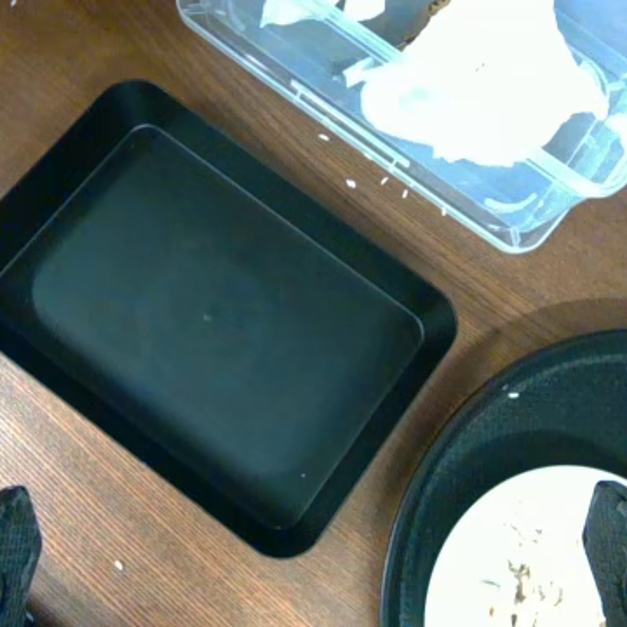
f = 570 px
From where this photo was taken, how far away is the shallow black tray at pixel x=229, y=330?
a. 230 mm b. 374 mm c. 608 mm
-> b.
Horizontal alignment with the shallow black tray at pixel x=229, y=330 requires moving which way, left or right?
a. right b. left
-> b.
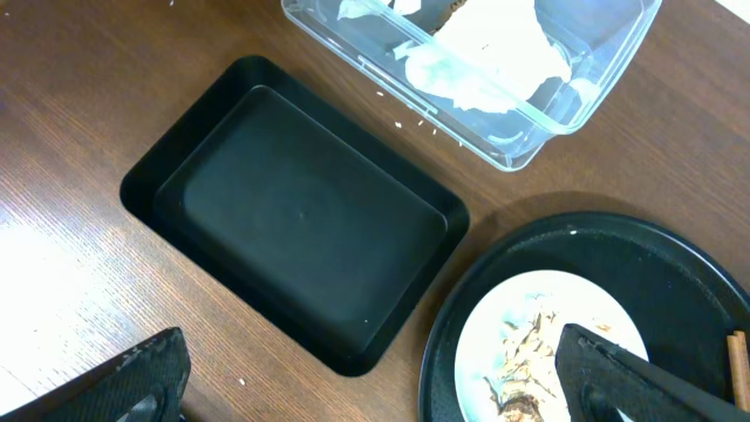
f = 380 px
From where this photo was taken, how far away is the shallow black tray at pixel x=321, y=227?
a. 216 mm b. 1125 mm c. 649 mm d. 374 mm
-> d.
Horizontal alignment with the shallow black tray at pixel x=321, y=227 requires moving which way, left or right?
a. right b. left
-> b.
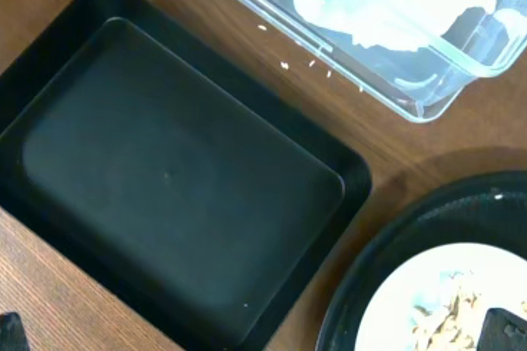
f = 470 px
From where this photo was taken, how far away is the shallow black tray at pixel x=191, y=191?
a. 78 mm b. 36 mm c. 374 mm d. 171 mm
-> c.
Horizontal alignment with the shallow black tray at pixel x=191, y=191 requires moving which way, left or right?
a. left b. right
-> a.
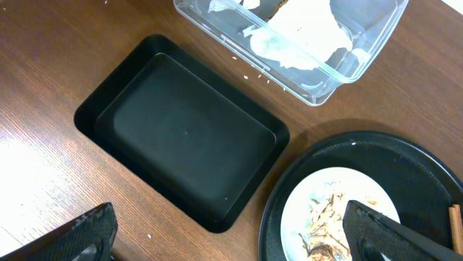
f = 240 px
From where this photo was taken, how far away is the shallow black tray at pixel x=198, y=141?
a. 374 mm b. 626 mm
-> a.
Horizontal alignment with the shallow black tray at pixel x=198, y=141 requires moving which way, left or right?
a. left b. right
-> a.
